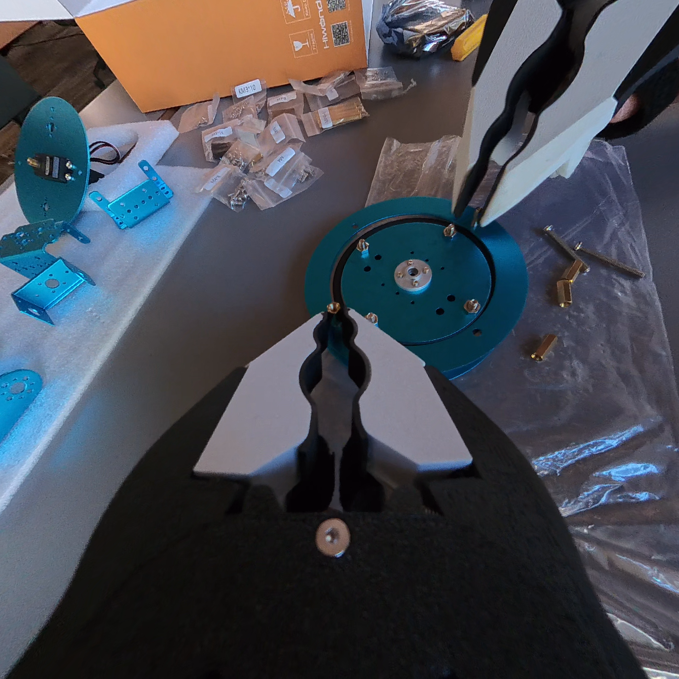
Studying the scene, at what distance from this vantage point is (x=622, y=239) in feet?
0.566

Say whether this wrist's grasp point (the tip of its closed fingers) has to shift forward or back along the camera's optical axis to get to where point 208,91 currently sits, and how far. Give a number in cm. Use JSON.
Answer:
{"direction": "forward", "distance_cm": 17.9}

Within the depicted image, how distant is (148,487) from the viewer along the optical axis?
0.061 meters

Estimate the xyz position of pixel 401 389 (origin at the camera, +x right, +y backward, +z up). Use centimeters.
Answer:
(1.9, -8.7, -1.5)

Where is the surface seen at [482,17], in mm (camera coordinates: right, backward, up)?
(139, -277, 312)

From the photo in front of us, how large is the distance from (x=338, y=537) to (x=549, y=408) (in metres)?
0.138

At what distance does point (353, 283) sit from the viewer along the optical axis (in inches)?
6.48

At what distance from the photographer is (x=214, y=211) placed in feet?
0.829

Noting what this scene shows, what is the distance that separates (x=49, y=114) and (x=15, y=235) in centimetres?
11.9

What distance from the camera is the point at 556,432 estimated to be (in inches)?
5.41

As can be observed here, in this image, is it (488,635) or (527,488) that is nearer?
(488,635)

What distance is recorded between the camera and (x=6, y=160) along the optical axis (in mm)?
1172

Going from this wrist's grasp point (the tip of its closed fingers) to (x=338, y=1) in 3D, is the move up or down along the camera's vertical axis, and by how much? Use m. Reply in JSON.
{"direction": "up", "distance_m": 0.293}

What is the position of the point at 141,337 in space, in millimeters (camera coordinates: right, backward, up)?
(-144, -208, 1)

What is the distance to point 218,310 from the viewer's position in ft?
0.674

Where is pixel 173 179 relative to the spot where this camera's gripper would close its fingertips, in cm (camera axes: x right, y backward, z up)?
(-16.2, -12.6, 14.2)

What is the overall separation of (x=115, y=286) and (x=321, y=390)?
19.5 cm

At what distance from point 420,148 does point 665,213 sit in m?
0.168

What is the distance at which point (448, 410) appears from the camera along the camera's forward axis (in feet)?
0.261

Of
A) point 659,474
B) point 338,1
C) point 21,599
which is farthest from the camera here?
point 338,1

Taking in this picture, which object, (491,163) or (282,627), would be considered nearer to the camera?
(282,627)

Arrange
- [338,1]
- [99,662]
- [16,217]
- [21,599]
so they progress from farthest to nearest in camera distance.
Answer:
[16,217] → [338,1] → [21,599] → [99,662]

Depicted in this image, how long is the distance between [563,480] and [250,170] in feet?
1.021

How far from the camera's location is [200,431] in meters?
0.073

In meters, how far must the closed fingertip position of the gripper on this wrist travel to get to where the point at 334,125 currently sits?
0.223

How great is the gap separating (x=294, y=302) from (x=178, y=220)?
0.144m

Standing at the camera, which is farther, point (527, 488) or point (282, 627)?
point (527, 488)
